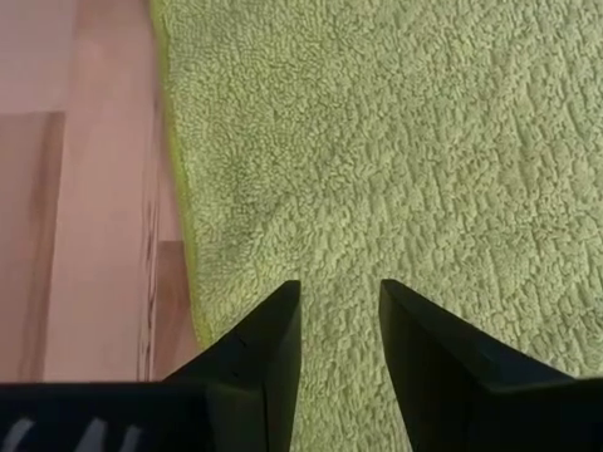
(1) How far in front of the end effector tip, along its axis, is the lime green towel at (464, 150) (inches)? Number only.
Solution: 2.2
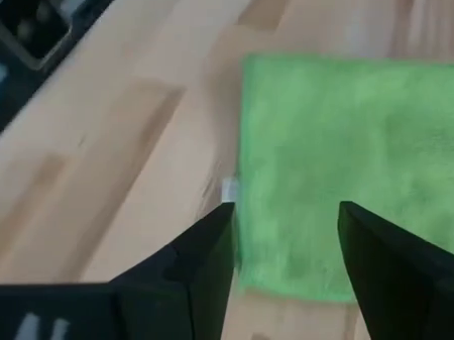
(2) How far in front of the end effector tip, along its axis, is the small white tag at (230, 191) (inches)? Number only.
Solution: 2.6
